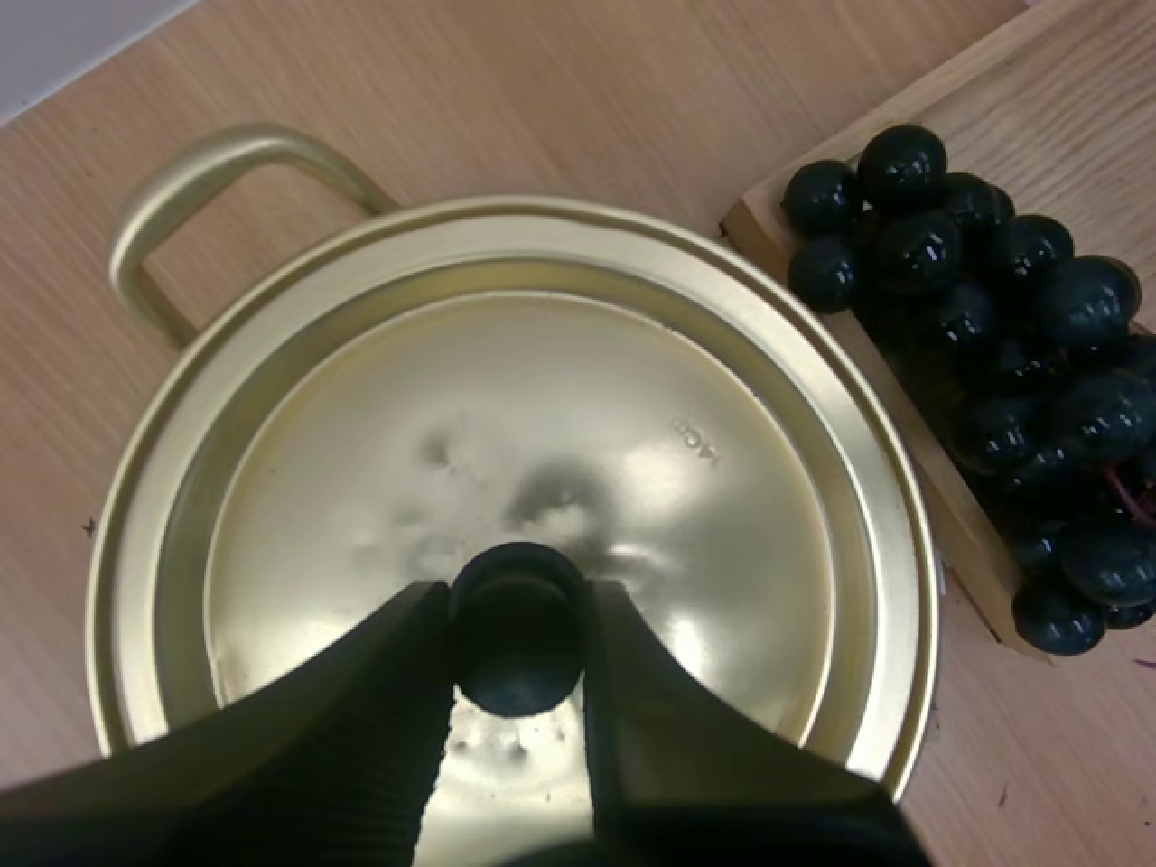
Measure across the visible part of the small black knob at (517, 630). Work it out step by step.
Physical size: about 3.1 cm
Endpoints: (517, 542), (517, 717)
Apparent size = 717 - 542 = 175 px
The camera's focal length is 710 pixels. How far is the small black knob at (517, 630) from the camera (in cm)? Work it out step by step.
Distance from the camera = focal length * physical size / apparent size = 710 * 3.1 / 175 = 12.6 cm
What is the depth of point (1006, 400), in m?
0.168
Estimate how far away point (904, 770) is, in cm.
14.3
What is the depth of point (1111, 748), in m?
0.221
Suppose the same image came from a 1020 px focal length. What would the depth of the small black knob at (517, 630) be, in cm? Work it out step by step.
Distance from the camera = focal length * physical size / apparent size = 1020 * 3.1 / 175 = 18.1 cm
